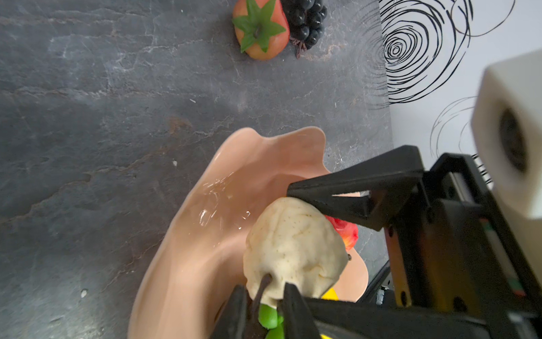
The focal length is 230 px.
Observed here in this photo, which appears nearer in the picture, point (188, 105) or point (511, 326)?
point (511, 326)

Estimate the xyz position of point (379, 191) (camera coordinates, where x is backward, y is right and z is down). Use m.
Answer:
(-0.148, 0.069, 0.013)

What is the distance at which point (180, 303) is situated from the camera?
0.500 ft

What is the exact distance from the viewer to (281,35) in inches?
8.44

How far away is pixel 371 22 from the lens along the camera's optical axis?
1.886ft

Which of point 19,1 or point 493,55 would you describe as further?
point 493,55

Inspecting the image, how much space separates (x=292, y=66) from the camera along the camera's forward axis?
12.03 inches

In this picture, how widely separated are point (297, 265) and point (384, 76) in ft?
2.164

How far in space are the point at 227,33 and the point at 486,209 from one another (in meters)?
0.235

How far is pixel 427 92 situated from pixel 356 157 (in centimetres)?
37.4

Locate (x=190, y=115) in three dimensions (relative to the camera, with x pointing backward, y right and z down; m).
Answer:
(-0.190, -0.068, -0.043)

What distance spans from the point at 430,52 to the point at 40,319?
2.760 ft

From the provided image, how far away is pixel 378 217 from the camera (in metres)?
0.160

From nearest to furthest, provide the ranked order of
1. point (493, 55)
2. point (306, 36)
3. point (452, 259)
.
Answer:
point (452, 259) → point (306, 36) → point (493, 55)

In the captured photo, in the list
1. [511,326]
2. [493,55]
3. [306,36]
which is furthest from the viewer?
[493,55]

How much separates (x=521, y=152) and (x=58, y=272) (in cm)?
20.4

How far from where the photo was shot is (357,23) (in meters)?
0.503

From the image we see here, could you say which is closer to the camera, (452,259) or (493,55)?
(452,259)

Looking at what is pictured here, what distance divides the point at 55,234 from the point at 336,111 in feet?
1.248

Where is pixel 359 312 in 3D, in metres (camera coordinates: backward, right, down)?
(-0.095, 0.036, 0.054)

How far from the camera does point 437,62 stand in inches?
24.33

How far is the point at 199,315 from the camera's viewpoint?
170 millimetres

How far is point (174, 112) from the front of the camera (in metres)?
0.180
